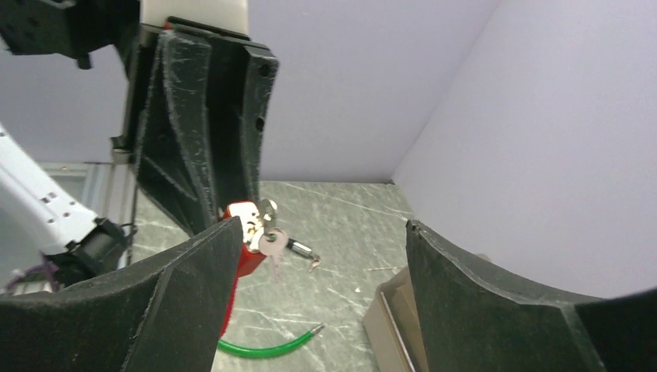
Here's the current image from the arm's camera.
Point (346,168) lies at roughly 38.6 in from the camera.
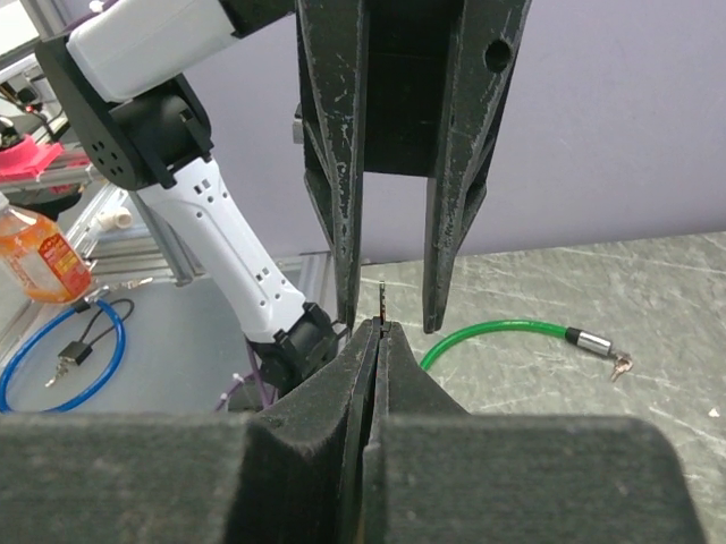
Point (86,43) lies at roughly 14.5 in from the camera.
